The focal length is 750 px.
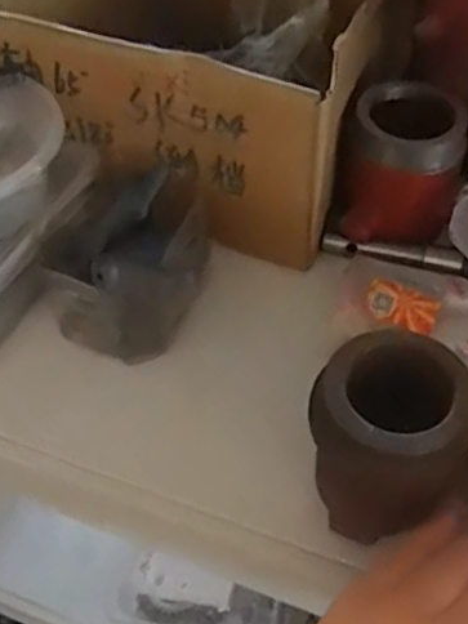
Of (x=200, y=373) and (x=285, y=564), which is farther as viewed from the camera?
(x=200, y=373)

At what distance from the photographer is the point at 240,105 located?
0.379 metres

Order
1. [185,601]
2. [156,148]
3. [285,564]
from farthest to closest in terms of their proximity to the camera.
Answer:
[185,601], [156,148], [285,564]

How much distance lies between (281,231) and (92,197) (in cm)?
10.9

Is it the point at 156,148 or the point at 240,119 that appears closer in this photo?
the point at 240,119

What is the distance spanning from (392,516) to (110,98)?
268 mm

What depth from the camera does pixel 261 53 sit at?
1.619ft

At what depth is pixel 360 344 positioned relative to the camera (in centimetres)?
32.7

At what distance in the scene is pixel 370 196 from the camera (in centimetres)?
44.2

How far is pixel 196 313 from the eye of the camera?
0.439 metres

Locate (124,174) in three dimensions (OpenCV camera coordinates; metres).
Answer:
(-0.060, -0.076, 0.420)

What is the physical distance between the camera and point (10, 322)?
42.7cm

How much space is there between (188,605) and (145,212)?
1.170 feet

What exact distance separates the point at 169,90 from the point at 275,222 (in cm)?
9.4

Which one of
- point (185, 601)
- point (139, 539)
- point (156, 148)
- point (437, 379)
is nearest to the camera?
point (437, 379)

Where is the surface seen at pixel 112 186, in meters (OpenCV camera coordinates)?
(-0.066, -0.069, 0.418)

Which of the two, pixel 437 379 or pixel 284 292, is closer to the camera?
pixel 437 379

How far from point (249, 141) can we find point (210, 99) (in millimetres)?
28

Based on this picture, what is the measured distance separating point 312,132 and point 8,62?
17.5cm

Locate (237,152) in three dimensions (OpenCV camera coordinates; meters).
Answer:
(0.002, -0.085, 0.403)

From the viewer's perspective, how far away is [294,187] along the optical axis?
1.335 feet

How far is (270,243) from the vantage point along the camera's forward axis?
0.451m

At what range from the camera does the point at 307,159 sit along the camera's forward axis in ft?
1.274
